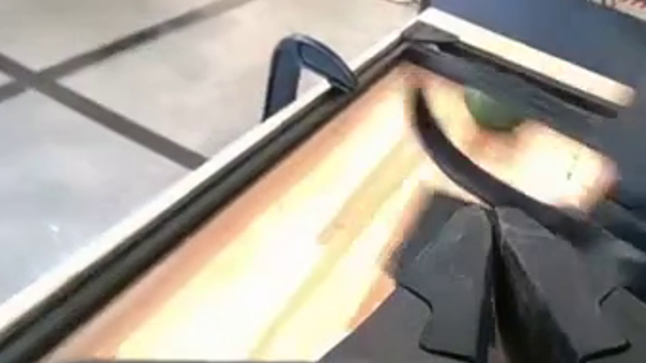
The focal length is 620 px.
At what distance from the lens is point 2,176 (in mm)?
1760

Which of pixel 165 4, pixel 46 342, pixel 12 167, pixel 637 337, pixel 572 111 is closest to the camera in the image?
pixel 637 337

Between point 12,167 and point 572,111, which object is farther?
point 12,167

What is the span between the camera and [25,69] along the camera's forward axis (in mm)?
2173

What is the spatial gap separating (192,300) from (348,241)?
12.1cm

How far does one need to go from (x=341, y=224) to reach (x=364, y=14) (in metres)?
2.607

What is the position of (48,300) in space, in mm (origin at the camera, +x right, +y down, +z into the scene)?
(-151, 66, 387)

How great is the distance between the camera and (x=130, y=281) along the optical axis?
42.3 centimetres

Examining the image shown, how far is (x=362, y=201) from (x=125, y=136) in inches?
61.90

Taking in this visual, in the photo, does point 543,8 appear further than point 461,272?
Yes

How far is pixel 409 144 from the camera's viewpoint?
0.592 meters

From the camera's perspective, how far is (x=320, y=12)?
9.515 ft

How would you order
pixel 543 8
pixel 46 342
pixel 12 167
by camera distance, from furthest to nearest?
pixel 12 167, pixel 543 8, pixel 46 342

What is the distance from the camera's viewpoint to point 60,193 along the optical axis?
1731 millimetres

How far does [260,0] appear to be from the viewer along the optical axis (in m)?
2.891

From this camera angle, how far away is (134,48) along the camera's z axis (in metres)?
2.382

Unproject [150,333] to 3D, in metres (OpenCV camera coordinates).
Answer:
(-0.099, 0.088, 0.396)

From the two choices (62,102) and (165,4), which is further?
(165,4)

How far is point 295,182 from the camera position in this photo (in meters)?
0.524

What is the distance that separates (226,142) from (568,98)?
56.46 inches

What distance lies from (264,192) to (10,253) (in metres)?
1.245

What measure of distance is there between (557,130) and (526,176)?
114 mm

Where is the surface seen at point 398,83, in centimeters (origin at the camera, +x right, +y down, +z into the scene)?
(8.5, -10.9, 68.1)
